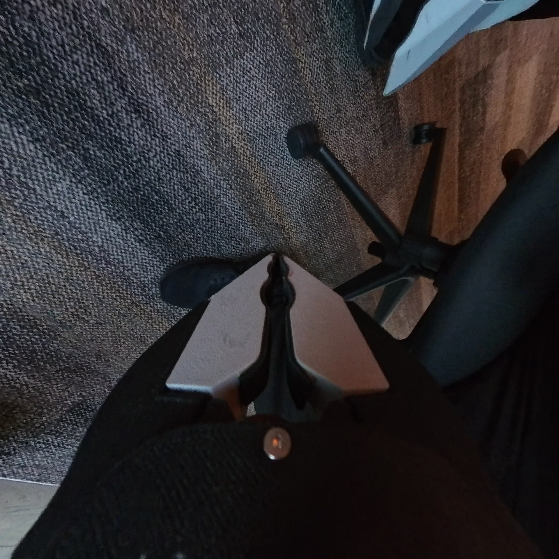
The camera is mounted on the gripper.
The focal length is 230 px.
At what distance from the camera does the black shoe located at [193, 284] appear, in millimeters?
463
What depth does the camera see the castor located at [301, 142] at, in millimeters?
484
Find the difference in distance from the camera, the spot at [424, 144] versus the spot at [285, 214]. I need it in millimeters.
143
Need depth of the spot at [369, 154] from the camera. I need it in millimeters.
625
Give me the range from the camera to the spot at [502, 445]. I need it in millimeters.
206
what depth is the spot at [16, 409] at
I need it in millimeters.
437
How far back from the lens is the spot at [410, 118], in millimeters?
648
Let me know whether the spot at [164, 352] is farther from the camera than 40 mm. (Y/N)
Y
